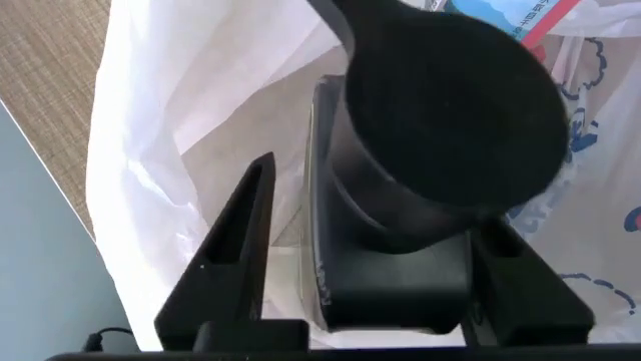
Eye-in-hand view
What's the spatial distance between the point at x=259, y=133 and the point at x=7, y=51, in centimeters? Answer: 15.1
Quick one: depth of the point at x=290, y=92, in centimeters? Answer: 18.5
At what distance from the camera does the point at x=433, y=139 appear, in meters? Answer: 0.046
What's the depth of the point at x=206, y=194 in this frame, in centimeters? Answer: 17.5
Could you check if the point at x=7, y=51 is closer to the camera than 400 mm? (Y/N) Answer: Y
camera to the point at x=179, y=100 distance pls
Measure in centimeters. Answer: 16.1
